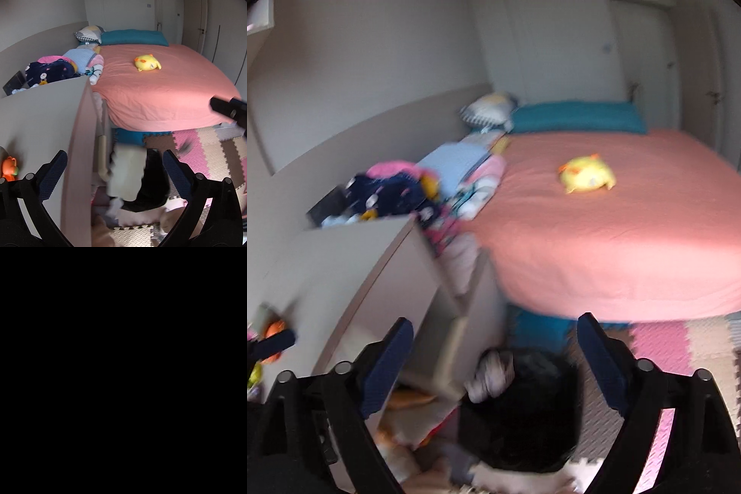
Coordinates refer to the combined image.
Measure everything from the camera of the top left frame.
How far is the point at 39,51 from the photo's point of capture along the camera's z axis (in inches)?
22.64

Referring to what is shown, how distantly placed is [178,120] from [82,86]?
84.7 centimetres

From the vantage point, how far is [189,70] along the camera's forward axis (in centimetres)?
92.4

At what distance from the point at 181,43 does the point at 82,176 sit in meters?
3.750

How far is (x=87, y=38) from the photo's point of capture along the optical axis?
4.187 feet

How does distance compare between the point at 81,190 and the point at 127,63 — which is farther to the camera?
the point at 127,63

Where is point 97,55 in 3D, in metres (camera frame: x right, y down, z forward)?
(-0.229, -0.620, 0.931)

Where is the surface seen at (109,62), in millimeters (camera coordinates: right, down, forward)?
(-125, -574, 1001)

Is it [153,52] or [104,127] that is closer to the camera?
[104,127]

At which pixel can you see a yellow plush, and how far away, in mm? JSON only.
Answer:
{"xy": [147, 63], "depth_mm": 827}

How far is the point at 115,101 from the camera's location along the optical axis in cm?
75.3

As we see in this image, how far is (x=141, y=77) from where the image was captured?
818 millimetres

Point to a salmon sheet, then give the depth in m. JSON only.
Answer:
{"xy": [162, 85], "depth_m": 0.751}

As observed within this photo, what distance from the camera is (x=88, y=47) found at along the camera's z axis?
115.6 centimetres

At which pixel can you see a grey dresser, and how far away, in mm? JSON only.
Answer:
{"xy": [39, 129], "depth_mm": 205}

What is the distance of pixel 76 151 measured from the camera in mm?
211

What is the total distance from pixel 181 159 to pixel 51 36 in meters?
1.586

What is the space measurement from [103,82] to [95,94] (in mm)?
135

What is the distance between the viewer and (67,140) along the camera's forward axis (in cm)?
18.9

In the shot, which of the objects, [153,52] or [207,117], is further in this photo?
[153,52]

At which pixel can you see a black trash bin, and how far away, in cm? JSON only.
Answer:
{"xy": [153, 192], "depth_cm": 66.6}
